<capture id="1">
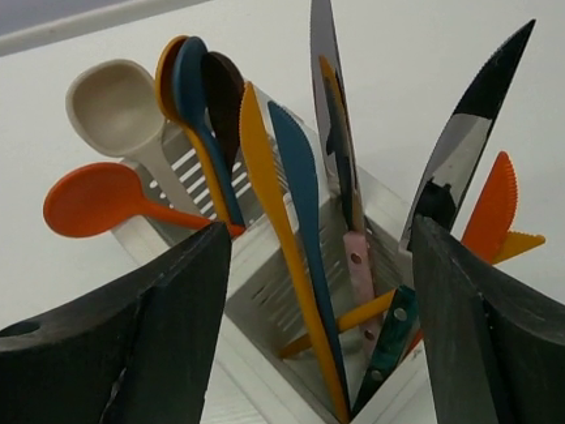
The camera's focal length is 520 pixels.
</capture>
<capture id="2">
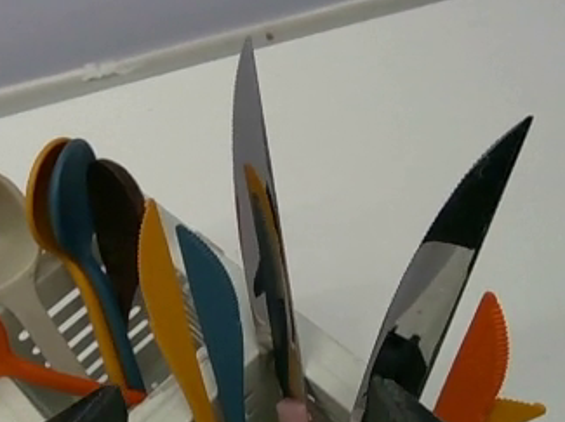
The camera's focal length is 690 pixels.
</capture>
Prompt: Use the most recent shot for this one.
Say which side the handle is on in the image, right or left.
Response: left

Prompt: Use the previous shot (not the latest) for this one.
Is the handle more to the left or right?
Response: left

